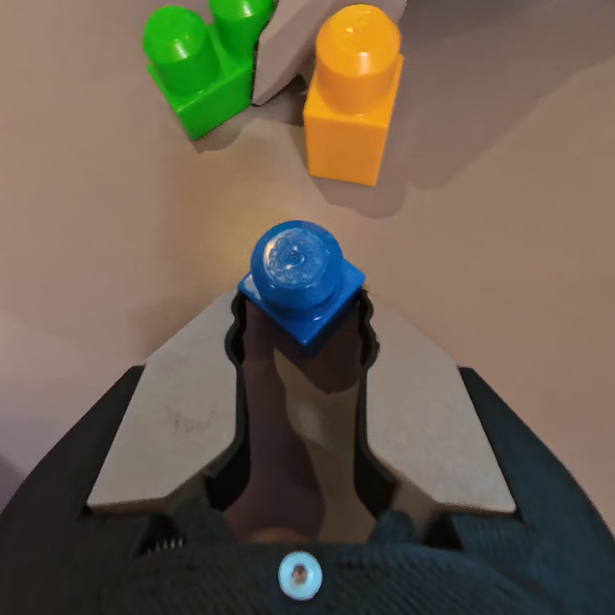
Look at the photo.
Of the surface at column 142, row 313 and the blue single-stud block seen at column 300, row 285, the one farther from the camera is the surface at column 142, row 313.
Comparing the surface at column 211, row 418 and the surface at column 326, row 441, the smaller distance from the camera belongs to the surface at column 211, row 418.
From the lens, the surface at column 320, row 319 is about 119 millimeters away.
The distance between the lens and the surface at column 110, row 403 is 80 millimeters.
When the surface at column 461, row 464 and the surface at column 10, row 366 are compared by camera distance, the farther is the surface at column 10, row 366.
